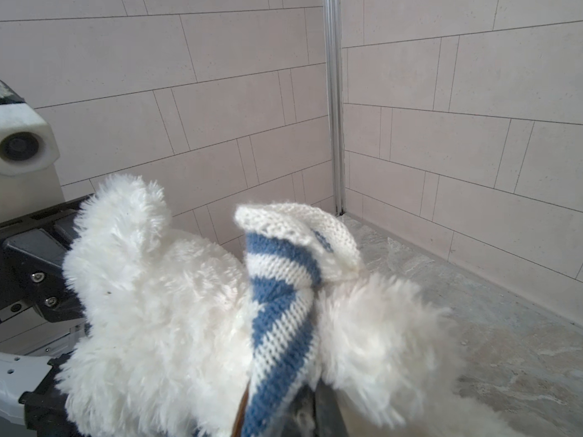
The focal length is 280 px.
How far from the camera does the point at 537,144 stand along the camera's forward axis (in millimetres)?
482

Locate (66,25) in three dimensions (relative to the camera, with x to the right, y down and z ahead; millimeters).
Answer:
(-394, -318, 542)

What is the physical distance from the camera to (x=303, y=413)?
0.074 m

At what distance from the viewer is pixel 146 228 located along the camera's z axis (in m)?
0.153

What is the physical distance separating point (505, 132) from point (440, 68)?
0.182m

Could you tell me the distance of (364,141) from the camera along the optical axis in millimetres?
828

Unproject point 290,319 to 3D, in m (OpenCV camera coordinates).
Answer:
(0.000, 0.029, 0.085)

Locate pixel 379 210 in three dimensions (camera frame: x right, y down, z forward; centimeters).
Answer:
(27.6, -2.0, 86.0)

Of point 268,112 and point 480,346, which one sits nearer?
point 480,346

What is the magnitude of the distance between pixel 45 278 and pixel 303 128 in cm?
73.9

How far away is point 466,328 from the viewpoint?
1.691ft

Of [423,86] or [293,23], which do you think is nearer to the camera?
[423,86]

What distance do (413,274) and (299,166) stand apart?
444mm

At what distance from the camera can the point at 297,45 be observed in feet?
2.518

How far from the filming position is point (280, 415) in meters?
0.073

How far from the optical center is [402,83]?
66.9 cm

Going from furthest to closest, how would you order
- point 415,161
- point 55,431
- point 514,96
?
point 415,161 > point 514,96 > point 55,431

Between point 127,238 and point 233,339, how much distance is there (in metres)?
0.076

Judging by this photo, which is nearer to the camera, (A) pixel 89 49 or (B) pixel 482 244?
(A) pixel 89 49

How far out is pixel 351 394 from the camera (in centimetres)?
8.2

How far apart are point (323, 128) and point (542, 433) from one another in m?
0.798

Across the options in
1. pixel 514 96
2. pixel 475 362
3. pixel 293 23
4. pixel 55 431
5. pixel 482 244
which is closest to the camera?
pixel 55 431

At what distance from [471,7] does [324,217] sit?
62.0 centimetres
